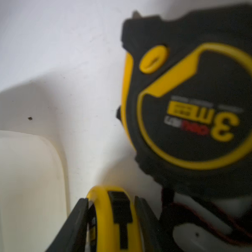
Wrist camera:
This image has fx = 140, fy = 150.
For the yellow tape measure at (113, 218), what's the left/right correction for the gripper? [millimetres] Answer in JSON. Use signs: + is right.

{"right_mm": 1}

